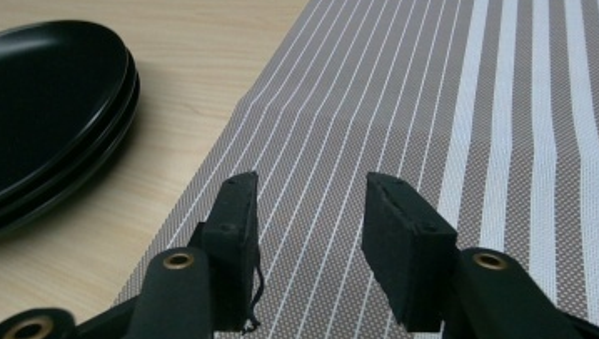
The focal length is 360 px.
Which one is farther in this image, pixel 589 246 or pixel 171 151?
pixel 171 151

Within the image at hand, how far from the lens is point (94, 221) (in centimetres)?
22.7

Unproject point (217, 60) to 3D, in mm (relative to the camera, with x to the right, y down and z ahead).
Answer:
(-74, -97, 323)

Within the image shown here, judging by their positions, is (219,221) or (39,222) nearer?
(219,221)

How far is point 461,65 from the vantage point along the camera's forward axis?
11.04 inches

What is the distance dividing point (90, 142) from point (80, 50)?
0.415ft

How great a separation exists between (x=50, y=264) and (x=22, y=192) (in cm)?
4.7

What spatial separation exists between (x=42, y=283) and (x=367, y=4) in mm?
346

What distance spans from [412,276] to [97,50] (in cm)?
30.5

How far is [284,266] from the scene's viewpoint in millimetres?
195

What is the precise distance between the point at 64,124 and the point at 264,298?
0.638ft

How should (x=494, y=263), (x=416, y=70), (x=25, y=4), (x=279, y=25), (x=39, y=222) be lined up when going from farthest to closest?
(x=25, y=4) → (x=279, y=25) → (x=416, y=70) → (x=39, y=222) → (x=494, y=263)

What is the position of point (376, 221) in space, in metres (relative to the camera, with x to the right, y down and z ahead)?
(0.019, 0.013, 0.092)

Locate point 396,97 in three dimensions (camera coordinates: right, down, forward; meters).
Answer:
(0.069, -0.052, 0.266)

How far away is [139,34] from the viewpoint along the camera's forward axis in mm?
371

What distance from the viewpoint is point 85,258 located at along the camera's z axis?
21.0 cm

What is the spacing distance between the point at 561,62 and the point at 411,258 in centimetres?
27.2

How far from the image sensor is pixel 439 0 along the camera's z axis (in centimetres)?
34.2

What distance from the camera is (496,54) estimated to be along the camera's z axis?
0.285m

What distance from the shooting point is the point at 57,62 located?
29.5 centimetres

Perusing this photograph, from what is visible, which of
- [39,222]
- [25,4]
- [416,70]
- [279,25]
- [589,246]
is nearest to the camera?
[589,246]

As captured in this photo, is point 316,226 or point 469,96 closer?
point 316,226

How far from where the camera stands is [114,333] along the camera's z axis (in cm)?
6.2
